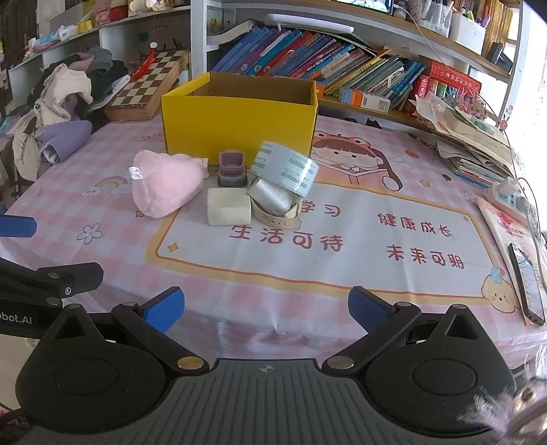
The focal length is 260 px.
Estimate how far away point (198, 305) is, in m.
0.231
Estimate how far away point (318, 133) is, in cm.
53.8
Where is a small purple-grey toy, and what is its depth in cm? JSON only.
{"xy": [232, 169], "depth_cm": 34.1}
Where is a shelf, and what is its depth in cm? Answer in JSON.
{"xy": [325, 65], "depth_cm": 61.2}
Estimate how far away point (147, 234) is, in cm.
29.1
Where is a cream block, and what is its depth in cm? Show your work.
Position in the image: (227, 206)
Endpoints: (207, 206), (251, 206)
Size in the image = 251 - 207 = 44 px
Physical size ≈ 5.1 cm
Depth = focal length * physical size / size in the image = 260 * 5.1 / 44 = 30.1 cm
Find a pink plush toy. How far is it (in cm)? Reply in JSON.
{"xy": [168, 183], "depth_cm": 27.5}
